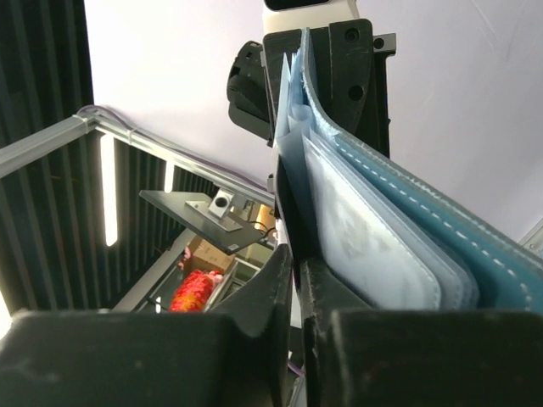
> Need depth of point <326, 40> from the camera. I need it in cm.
It's roughly 20 centimetres from the lens.
